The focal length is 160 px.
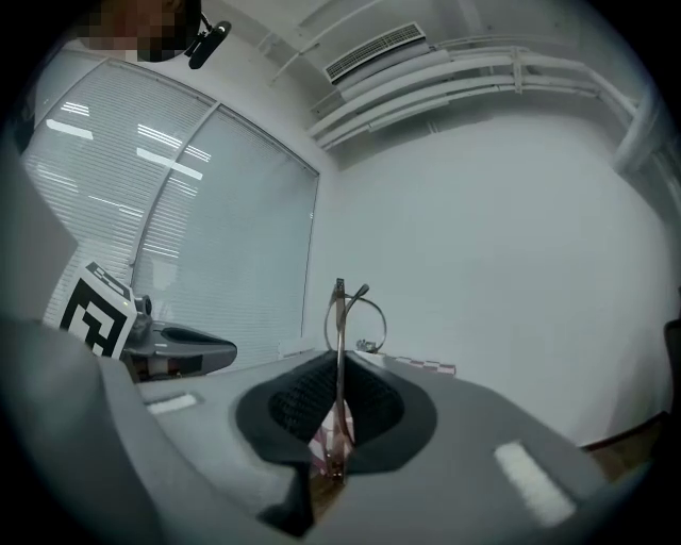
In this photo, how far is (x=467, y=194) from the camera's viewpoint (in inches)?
33.92

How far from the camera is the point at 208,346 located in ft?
0.452

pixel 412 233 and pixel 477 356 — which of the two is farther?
pixel 412 233

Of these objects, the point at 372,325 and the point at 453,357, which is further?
the point at 372,325

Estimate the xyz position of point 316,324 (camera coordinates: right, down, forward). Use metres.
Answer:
(-0.211, 0.431, 1.281)

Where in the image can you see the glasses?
(338, 314)

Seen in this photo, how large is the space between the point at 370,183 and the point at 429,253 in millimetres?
857

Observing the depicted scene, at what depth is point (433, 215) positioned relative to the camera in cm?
99.4

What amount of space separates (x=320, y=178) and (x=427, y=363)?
1714 millimetres

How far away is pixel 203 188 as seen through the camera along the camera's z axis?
674 millimetres

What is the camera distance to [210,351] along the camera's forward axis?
13.2 centimetres

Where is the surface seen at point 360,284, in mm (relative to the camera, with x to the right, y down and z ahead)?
(142, 102, 1259)

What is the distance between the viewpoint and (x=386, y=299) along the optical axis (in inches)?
43.54

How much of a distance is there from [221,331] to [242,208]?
0.735 metres

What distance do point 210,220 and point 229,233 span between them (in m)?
0.130

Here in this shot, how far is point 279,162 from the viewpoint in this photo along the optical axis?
3.523 feet

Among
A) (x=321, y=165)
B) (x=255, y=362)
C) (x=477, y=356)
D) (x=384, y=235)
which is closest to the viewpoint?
(x=477, y=356)

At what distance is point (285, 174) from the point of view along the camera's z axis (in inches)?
44.20
